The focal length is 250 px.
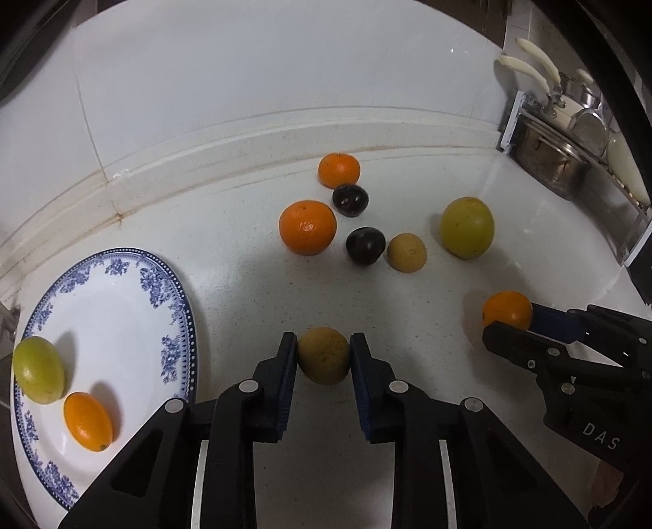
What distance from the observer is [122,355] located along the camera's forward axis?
0.118 m

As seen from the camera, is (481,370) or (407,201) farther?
(407,201)

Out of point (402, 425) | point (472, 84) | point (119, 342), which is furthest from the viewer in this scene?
point (472, 84)

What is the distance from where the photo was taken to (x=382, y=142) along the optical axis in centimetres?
31.3

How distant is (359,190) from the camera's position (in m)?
0.200

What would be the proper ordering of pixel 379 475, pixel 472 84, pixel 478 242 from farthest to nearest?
pixel 472 84 > pixel 478 242 > pixel 379 475

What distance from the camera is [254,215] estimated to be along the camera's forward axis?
21.2cm

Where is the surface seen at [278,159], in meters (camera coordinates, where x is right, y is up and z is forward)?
(-0.053, 0.137, 0.269)

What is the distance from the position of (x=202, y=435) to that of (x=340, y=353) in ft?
0.223

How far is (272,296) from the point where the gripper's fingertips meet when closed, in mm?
49

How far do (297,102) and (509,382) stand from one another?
1.091 feet

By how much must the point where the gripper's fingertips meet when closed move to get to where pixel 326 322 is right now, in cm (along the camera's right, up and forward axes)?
(0.2, 0.7, 1.9)

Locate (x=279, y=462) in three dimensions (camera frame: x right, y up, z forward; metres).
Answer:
(-0.022, -0.092, 0.097)

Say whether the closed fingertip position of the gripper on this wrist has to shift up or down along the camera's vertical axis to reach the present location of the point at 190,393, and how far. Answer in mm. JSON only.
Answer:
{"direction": "down", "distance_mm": 24}

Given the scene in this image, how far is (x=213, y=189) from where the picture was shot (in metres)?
0.241

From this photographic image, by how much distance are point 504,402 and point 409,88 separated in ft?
1.264

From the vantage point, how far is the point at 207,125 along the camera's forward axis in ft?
0.696

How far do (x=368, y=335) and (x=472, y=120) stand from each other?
48.6 cm

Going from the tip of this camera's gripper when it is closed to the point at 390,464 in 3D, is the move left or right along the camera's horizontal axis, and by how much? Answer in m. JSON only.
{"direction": "right", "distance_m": 0.034}

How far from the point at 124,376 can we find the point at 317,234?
0.523 ft

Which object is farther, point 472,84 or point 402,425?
point 472,84

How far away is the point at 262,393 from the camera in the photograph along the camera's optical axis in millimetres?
74

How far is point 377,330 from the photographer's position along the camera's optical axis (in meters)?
0.147

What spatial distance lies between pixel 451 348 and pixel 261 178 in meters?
0.243

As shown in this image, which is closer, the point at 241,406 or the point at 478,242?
the point at 241,406

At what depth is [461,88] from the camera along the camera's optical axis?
29.3cm

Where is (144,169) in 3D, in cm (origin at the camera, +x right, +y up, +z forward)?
(-19.1, 11.3, 19.8)
